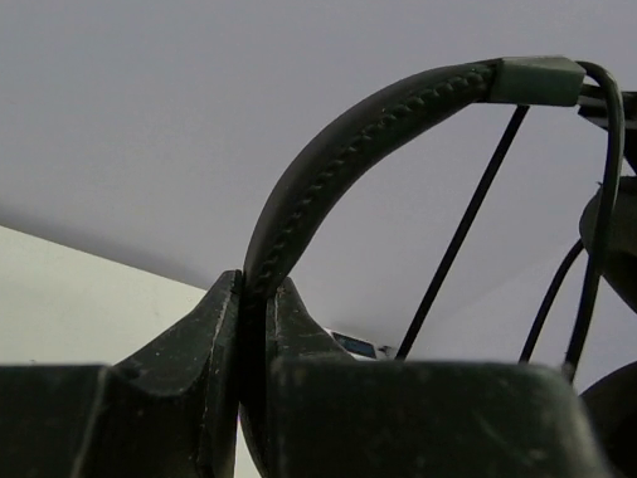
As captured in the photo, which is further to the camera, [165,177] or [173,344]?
[165,177]

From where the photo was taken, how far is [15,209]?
576 mm

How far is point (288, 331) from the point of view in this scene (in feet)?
0.315

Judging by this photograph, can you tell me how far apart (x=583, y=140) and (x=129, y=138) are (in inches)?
22.32

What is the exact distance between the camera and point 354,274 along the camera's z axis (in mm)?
788

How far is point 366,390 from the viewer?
0.033m

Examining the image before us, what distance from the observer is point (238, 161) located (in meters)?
0.585

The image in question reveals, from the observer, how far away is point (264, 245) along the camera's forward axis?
0.118 metres

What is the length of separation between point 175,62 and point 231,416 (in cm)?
45.4

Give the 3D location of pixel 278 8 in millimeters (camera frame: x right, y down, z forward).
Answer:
(-38, -219, 461)

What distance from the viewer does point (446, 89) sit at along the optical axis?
0.117 m

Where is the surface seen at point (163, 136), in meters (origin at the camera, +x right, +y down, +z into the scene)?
(-0.175, -0.115, 0.540)

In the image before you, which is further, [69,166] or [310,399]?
[69,166]

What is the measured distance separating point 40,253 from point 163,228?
0.154 m

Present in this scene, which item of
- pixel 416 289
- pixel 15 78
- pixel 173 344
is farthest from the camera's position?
pixel 416 289

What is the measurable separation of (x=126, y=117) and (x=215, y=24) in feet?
0.467

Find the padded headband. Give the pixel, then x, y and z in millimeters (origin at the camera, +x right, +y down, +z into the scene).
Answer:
(349, 156), at (7, -19, 114)

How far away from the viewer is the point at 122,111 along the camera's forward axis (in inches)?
19.95
